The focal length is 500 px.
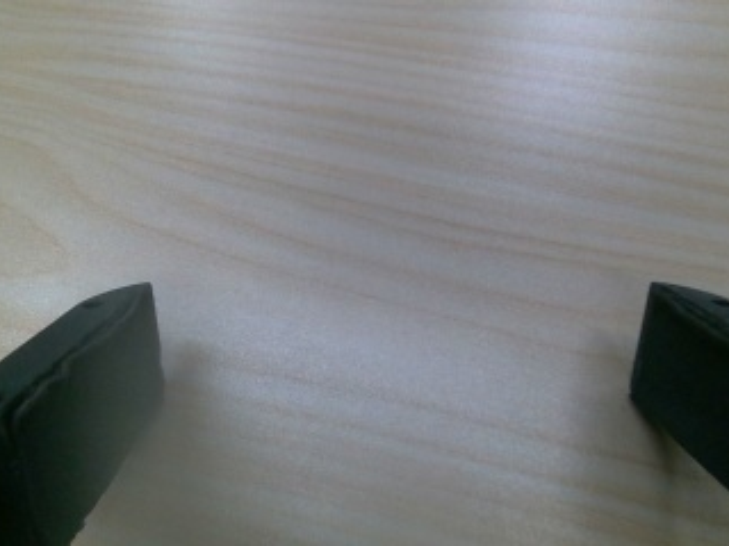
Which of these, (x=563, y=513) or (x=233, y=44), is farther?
(x=233, y=44)

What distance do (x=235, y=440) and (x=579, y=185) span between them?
10.0cm

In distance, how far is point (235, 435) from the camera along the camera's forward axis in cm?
9.5

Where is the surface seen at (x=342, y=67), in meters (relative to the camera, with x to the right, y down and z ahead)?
(-0.006, -0.059, 0.142)

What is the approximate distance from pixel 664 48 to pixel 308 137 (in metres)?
0.106

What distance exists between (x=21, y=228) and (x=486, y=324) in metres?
0.110

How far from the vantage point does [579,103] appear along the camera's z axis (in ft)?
0.446

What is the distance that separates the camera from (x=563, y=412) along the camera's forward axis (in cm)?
9.9

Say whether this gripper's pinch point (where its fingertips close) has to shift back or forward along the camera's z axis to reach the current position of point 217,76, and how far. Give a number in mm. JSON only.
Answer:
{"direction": "forward", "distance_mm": 27}

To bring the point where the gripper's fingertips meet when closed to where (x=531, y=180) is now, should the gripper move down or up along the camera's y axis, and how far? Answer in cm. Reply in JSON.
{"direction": "up", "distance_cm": 3.0}

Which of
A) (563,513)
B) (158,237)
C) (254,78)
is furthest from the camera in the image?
(254,78)

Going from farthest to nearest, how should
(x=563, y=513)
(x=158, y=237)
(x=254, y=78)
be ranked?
(x=254, y=78), (x=158, y=237), (x=563, y=513)

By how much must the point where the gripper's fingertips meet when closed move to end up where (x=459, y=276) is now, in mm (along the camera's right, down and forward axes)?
(15, -6, 0)

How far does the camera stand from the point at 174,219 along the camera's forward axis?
0.118 meters

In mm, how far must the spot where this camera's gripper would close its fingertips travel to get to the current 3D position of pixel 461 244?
22

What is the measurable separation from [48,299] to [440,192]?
94mm

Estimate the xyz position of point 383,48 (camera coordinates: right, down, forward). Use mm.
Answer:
(6, -66, 145)

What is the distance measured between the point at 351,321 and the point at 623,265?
0.065m

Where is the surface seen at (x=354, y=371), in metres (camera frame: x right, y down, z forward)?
(-0.002, 0.020, 0.102)

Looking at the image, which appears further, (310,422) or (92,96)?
(92,96)

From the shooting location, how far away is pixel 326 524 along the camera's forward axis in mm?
88

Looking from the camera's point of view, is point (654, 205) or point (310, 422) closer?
point (310, 422)

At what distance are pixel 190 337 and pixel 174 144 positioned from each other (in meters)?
0.055

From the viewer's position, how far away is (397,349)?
0.104 m

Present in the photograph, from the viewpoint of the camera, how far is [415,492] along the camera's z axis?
9.1 centimetres

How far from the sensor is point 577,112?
0.134 m

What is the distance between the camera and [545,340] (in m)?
0.106
